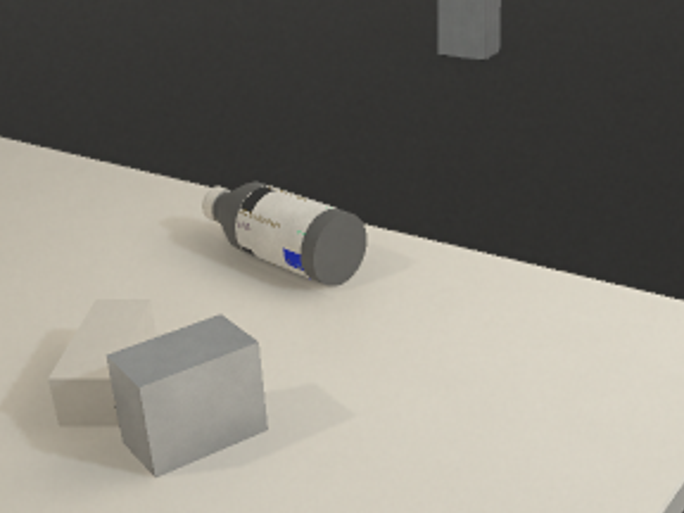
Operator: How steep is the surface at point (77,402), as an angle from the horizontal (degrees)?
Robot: about 90°
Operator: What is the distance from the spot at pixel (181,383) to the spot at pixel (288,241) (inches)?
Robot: about 9.4 inches
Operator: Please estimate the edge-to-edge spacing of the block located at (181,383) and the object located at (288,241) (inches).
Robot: about 6.0 inches
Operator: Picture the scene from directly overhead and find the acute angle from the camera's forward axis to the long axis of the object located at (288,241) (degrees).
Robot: about 44°
